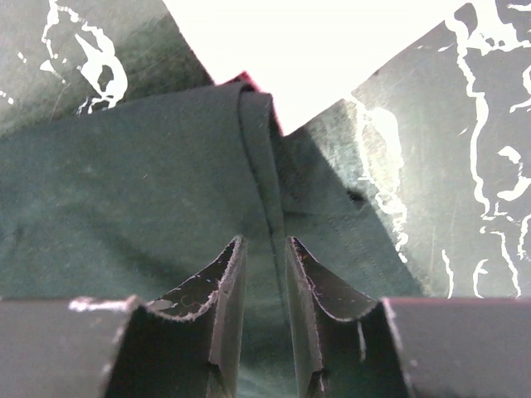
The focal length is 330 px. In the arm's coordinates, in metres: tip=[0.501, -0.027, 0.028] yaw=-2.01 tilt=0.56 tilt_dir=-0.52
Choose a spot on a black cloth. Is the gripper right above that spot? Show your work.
Black cloth: at (122, 198)
Where the gripper would land: (264, 239)
Gap right in the image ≈ -0.063 m
Gap up in the image ≈ 0.022 m
Image right, in the arm's axes = (cos(yaw), sin(yaw)) = (cos(-2.01), sin(-2.01)) = (-0.425, -0.905)
Image up, in the arm's axes = (-sin(yaw), cos(yaw)) = (0.905, -0.425)
Move = gap right × image right + gap up × image up = -0.063 × (-0.425, -0.905) + 0.022 × (0.905, -0.425) = (0.047, 0.048) m
Target = tip + move = (0.501, -0.027) + (0.047, 0.048) = (0.548, 0.021) m
Distance to move = √(0.047² + 0.048²) = 0.067 m
Lined up (within 0.02 m)? 0.067 ≥ 0.02, so no
